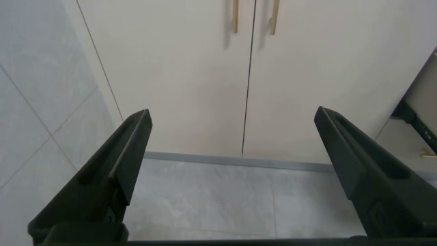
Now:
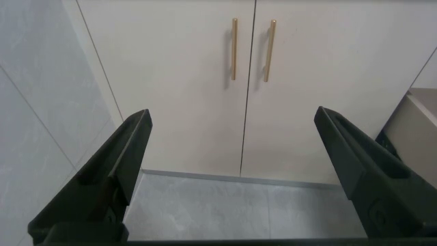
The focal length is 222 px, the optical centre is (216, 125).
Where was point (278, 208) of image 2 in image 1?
[283, 192]
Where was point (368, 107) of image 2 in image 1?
[387, 69]
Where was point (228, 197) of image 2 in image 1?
[228, 182]
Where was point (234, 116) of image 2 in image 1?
[235, 83]
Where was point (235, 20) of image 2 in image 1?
out of view
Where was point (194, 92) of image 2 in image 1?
[190, 53]
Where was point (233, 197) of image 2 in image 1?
[234, 182]
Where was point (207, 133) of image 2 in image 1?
[205, 105]
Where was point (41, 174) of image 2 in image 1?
[8, 136]
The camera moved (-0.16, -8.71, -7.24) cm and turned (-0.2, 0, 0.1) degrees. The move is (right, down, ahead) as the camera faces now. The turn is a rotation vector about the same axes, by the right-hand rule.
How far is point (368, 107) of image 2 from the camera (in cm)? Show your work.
Match in image 1: (387, 69)
Lens distortion: small
Corrected for the turn = (387, 69) rotated by (0.2, 0, -0.1) degrees = (387, 68)
Disparity in y = 68 - 107 = -39 px
Pixels from centre = 68 - 125 = -57 px
Depth = (focal length × move down - pixels from centre × move ahead) / disparity = (222 × (-8.71) - (-57) × (-7.24)) / (-39) = (-1933.62 - 412.68) / (-39) = -2346.3 / (-39) = 60.2 cm
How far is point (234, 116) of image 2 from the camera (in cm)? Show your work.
Match in image 1: (235, 83)
Lens distortion: small
Corrected for the turn = (235, 83) rotated by (0.2, 0, -0.1) degrees = (235, 82)
Disparity in y = 82 - 116 = -34 px
Pixels from centre = 82 - 125 = -43 px
Depth = (focal length × move down - pixels from centre × move ahead) / disparity = (222 × (-8.71) - (-43) × (-7.24)) / (-34) = (-1933.62 - 311.32) / (-34) = -2244.94 / (-34) = 66.0 cm
